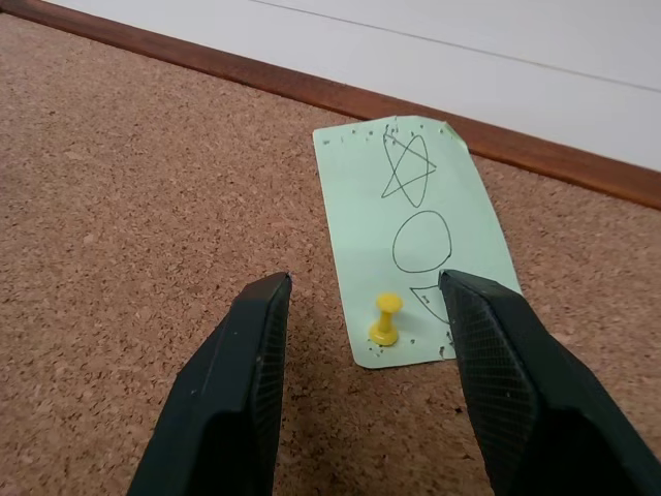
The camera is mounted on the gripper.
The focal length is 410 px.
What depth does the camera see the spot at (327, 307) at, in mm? 115 mm
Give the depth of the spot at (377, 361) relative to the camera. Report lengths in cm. 10.4 cm
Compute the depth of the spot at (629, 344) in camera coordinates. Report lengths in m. 0.106 m
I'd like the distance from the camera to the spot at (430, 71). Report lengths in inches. 8.3 in
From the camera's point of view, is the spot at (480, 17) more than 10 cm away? Yep
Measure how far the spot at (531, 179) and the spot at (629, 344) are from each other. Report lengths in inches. 2.5 in
